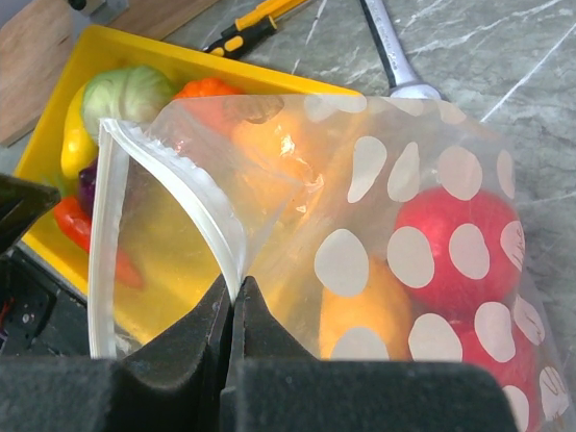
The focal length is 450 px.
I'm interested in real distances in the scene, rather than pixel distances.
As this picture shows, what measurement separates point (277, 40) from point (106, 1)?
270 mm

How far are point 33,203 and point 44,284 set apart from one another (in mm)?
212

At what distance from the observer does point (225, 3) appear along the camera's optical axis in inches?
19.51

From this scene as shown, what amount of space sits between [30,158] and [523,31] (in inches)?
19.52

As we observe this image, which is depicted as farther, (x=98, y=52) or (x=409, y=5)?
(x=98, y=52)

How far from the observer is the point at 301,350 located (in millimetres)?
83

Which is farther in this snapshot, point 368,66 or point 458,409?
point 368,66

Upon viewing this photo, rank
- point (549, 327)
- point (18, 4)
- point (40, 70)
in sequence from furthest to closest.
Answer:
point (18, 4) > point (40, 70) > point (549, 327)

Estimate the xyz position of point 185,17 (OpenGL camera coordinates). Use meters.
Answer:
(-0.116, 0.225, -0.508)

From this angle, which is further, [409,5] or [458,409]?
[409,5]

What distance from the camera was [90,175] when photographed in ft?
1.434

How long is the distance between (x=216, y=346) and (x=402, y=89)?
33.4 centimetres

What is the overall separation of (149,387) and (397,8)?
0.425m

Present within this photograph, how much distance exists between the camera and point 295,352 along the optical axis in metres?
0.083

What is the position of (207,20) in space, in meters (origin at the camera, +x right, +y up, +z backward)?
(-0.090, 0.218, -0.502)

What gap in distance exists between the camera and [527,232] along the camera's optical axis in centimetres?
31.7

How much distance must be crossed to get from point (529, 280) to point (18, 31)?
75.0 cm

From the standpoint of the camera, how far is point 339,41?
42.0 centimetres

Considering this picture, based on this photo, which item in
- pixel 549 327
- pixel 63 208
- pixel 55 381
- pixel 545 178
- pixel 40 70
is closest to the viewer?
pixel 55 381

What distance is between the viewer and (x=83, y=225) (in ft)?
1.519

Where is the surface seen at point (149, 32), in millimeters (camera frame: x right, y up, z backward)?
(-163, 215, -521)

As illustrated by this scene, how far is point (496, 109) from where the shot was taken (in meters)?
0.346

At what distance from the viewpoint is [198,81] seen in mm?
401
